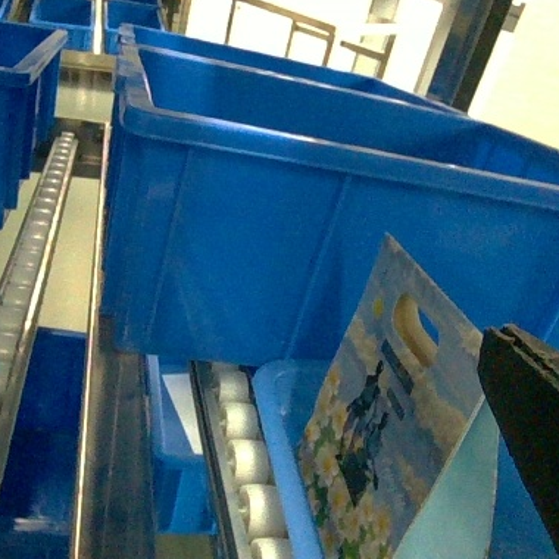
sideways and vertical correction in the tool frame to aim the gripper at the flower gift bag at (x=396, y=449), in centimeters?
Right 8.6 centimeters, down 16.0 centimeters
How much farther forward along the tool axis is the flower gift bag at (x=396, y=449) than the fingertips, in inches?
4.1 inches
